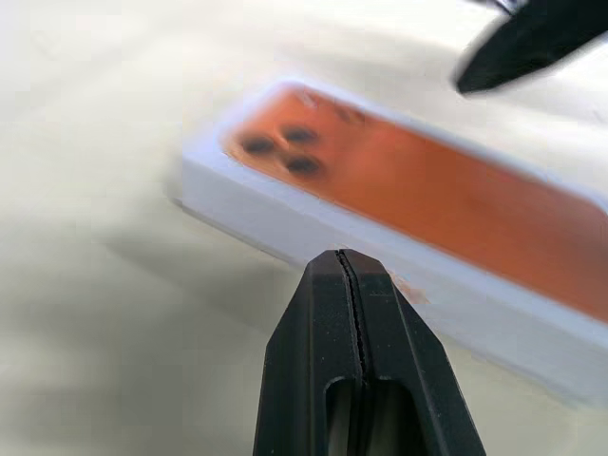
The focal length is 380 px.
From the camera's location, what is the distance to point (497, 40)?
161 mm

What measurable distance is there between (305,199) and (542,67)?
114 mm

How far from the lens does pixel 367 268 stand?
0.257 feet

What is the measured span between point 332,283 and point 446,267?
5.4 centimetres

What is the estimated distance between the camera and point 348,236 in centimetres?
12.0

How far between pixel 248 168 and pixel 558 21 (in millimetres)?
131

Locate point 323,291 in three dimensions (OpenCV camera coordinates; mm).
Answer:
(4, 12, 70)

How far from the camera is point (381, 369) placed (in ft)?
0.188

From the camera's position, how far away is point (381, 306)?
0.221 ft

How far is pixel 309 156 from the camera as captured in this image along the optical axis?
141 mm

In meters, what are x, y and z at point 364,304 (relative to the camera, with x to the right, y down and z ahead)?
(0.011, 0.014, 0.068)

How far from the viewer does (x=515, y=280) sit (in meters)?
0.112

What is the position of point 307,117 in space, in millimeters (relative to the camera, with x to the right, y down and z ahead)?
(1, -47, 157)

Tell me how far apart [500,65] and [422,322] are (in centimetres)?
13.5

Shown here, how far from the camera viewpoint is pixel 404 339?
62mm

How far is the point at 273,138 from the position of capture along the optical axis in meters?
0.145

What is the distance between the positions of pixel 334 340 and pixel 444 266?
0.207 ft

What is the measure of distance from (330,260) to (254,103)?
3.99 inches
